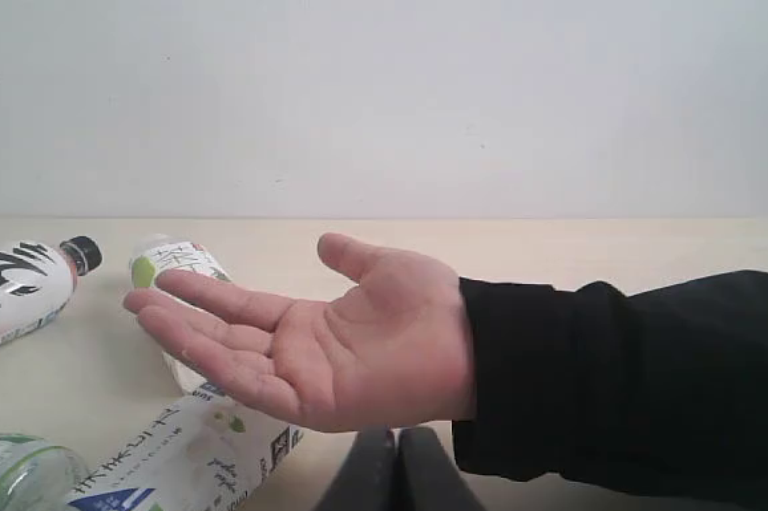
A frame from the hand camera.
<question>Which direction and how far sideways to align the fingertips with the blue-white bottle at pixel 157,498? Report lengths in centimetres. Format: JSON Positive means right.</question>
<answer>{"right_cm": -10.4}</answer>
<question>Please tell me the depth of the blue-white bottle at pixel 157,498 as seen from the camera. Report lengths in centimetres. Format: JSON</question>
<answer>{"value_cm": 29.7}</answer>
